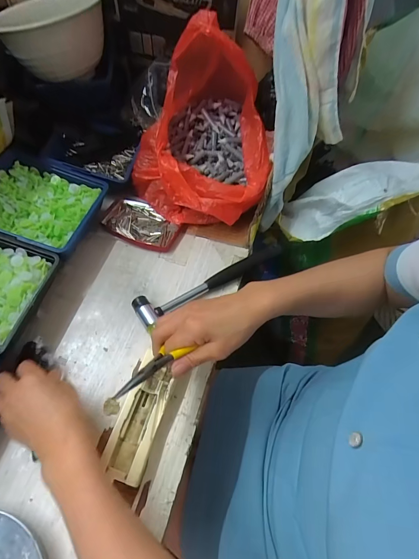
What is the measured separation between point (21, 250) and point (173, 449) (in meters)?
0.308

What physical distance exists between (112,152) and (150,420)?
448 mm

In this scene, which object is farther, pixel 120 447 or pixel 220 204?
pixel 220 204

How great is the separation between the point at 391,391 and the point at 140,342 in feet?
0.908

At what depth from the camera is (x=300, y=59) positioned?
42.7cm

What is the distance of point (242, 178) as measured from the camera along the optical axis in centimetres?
51.6

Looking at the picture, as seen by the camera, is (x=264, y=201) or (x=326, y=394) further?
(x=264, y=201)

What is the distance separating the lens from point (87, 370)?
0.366 metres

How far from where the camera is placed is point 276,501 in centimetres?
35.4

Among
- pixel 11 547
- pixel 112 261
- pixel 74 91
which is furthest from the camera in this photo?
pixel 74 91

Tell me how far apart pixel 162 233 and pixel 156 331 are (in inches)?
8.25

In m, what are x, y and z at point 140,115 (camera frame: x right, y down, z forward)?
(-0.126, -0.292, 0.565)

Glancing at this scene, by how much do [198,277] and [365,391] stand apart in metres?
0.264

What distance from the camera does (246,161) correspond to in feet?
1.596

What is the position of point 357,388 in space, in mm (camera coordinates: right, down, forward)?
(124, 93, 264)

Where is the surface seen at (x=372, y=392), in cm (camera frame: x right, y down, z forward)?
(13.1, 9.2, 25.3)

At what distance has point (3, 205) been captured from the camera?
43.4cm

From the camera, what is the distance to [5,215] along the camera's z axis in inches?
16.85

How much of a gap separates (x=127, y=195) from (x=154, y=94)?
0.539 feet

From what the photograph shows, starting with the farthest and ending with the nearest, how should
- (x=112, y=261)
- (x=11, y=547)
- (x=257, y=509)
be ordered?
(x=112, y=261) > (x=257, y=509) > (x=11, y=547)

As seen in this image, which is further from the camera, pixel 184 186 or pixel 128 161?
pixel 128 161

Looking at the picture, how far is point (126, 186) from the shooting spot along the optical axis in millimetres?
504

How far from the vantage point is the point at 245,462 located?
1.379 feet
